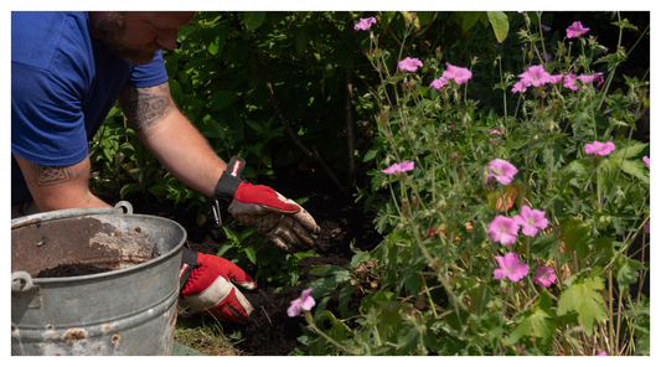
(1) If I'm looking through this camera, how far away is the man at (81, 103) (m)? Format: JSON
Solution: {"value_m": 1.244}
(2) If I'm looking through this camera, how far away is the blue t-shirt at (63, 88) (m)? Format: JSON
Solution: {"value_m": 1.153}
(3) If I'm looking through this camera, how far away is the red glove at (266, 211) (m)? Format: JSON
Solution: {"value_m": 1.325}
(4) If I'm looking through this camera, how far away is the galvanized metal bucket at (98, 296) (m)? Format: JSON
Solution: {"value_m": 0.958}
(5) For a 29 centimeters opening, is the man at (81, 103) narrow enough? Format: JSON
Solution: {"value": false}
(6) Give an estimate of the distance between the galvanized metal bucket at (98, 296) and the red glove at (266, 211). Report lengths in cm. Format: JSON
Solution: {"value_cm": 43.5}
